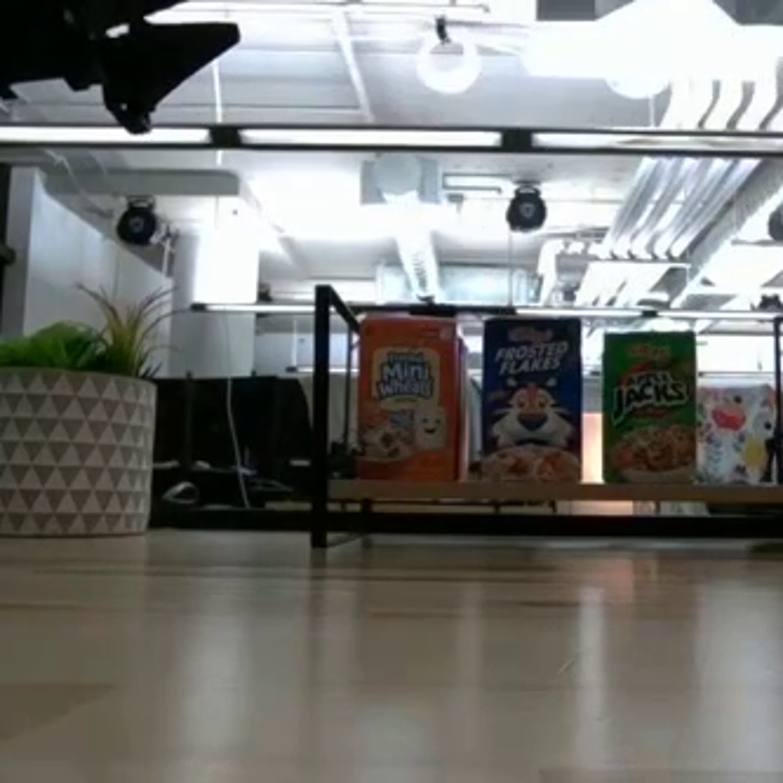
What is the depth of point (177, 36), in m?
0.49
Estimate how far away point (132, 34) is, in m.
0.49
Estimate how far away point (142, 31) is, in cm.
48.9
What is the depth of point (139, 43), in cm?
48.8
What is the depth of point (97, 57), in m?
0.47
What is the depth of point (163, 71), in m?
0.49
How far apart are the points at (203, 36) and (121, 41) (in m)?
0.05
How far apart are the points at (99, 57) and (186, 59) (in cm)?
5.0
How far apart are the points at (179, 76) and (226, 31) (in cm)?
4.2
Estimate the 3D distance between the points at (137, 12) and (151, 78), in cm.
6.5
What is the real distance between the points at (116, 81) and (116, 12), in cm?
8.0
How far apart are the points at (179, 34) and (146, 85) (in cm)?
3.9
